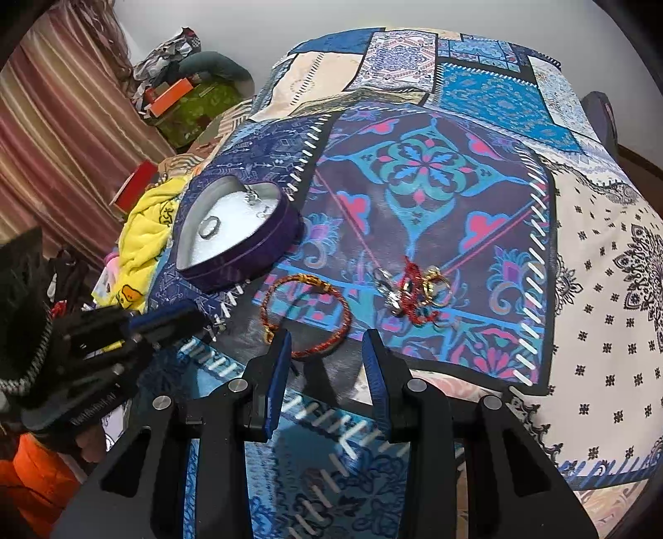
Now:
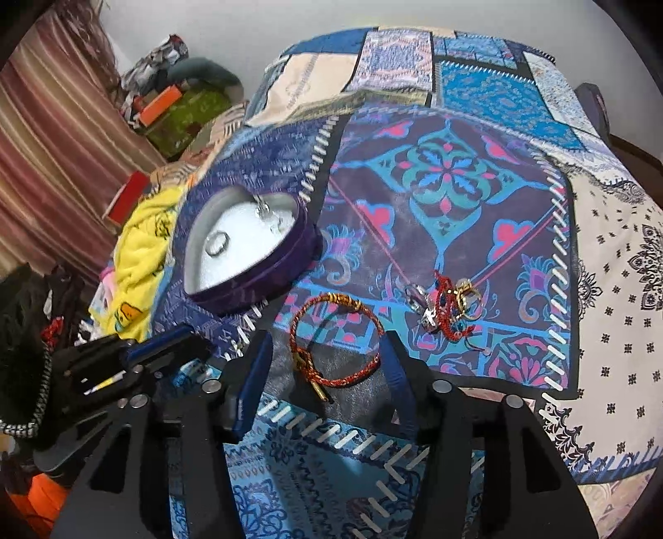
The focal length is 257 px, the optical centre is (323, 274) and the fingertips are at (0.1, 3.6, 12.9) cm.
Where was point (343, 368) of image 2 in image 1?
[310, 343]
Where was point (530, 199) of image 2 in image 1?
[508, 193]
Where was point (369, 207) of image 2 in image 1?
[349, 198]
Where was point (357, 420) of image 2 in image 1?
[319, 393]
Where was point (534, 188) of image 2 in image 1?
[513, 182]
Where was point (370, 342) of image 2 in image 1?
[336, 321]
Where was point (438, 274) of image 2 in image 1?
[408, 261]
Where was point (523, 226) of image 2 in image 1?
[498, 218]
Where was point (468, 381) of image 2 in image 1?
[430, 365]
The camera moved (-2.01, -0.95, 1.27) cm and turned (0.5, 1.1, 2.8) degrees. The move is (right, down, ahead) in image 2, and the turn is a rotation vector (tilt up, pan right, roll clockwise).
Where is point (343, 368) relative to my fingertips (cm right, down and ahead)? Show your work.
Match in image 1: (310, 343)
Lens distortion: small
With the camera's turn undone = (310, 343) rotated by (-0.5, -1.1, -2.8) degrees = (308, 346)
Shift in x = 308 - 343 = -35 px
Pixels from centre = 308 - 323 = -15 px
Depth = (focal length × move right - pixels from centre × move ahead) / shift = (257 × (-2.01) - (-15) × 1.27) / (-35) = (-516.57 - (-19.05)) / (-35) = -497.52 / (-35) = 14.2 cm
Right of the camera ≈ 1.2 cm
Down from the camera ≈ 5.5 cm
From the fingertips = (right, down, depth) - fingertips = (1.2, 5.5, 14.2) - (0.1, 3.6, 12.9) = (1.1, 1.9, 1.3) cm
Between the fingers? no
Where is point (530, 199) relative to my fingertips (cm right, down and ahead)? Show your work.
Match in image 1: (508, 193)
Lens distortion: too large to triangulate
Depth ≈ 12.8 cm
Right of the camera ≈ 14.3 cm
Down from the camera ≈ -5.2 cm
From the fingertips = (right, down, depth) - fingertips = (14.3, -5.2, 12.8) - (0.1, 3.6, 12.9) = (14.2, -8.8, -0.1) cm
Between the fingers? no
